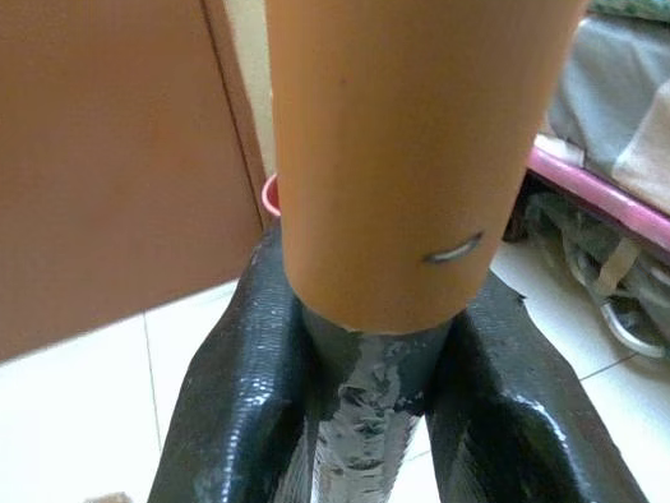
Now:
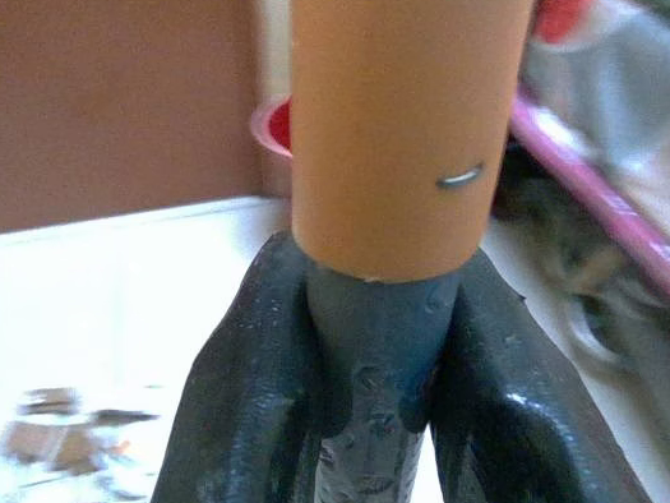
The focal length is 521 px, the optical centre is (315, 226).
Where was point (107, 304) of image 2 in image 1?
[148, 398]
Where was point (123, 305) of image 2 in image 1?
[163, 396]
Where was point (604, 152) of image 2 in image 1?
[588, 152]
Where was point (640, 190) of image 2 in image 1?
[631, 181]
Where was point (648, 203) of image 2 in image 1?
[645, 190]
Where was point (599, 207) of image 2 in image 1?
[600, 205]
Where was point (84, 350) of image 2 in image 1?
[133, 448]
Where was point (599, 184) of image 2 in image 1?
[594, 184]
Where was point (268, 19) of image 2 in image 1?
[253, 101]
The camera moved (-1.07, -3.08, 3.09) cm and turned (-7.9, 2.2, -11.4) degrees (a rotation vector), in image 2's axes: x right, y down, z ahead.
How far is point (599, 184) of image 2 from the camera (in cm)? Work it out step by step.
Match in image 1: (594, 184)
Lens distortion: small
Corrected for the turn = (594, 184) rotated by (7.9, -2.2, 11.4) degrees = (582, 167)
Disparity in x = 582 − 599 = -17 px
Pixels from centre = 582 − 315 = 267 px
Depth = (focal length × move right − pixels from centre × move ahead) ÷ disparity = (521 × (-1.07) − 267 × 3.09) ÷ (-17) = (-557.47 − 825.03) ÷ (-17) = -1382.5 ÷ (-17) = 81.3 cm
